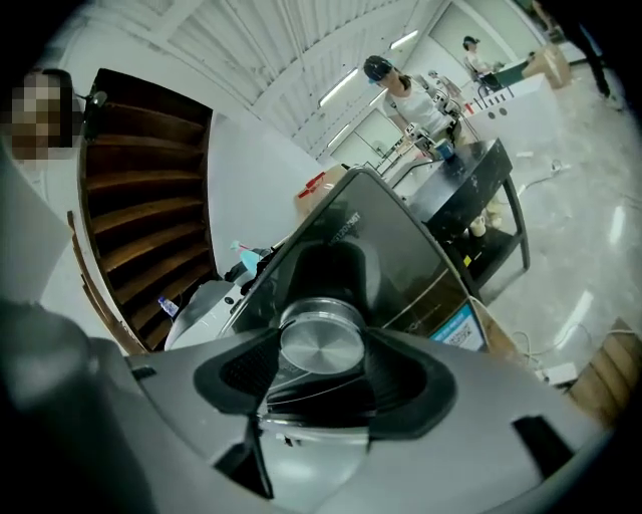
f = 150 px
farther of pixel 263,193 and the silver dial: pixel 263,193
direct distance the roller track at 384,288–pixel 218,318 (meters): Not in view.
